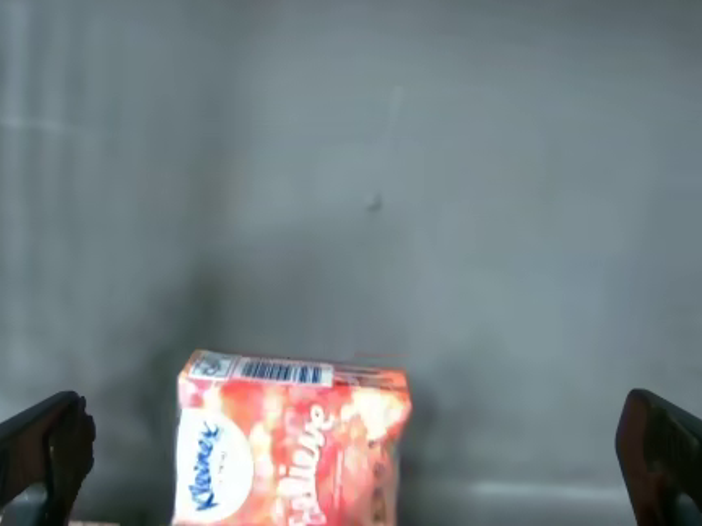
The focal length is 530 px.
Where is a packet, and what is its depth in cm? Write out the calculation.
Location: (291, 422)
Edge pixels: (178, 437), (395, 447)
Size in the image = sqrt((395 - 178)^2 + (447 - 437)^2) = 217 px
Actual size ≈ 6.7 cm
Depth = focal length * actual size / size in the image = 530 * 6.7 / 217 = 16.4 cm
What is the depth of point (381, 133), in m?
0.18
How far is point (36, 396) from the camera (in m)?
0.19
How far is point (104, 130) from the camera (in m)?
0.18
